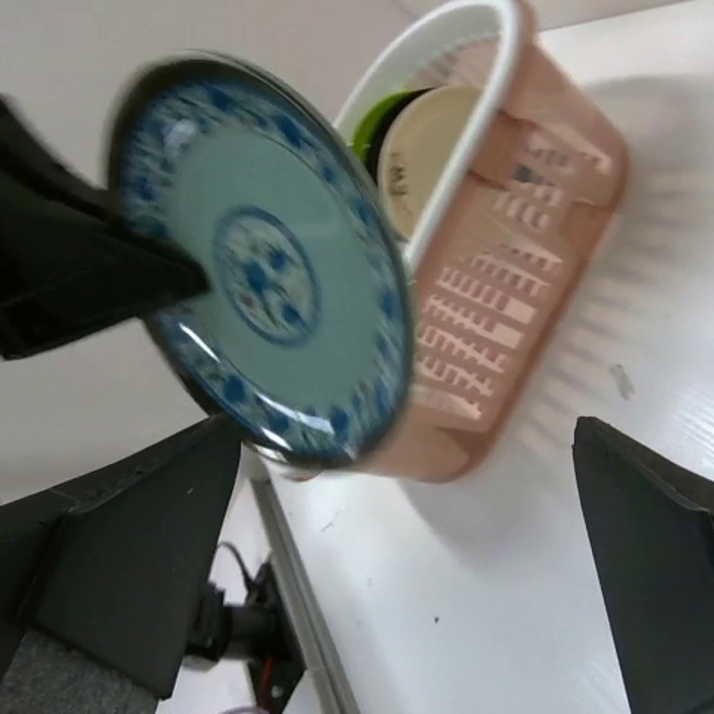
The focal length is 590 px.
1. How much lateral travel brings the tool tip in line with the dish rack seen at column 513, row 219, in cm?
right by 6.6 centimeters
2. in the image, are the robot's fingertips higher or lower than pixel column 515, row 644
higher
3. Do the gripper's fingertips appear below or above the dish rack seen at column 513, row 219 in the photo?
below
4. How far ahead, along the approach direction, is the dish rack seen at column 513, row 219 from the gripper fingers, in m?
0.261 meters
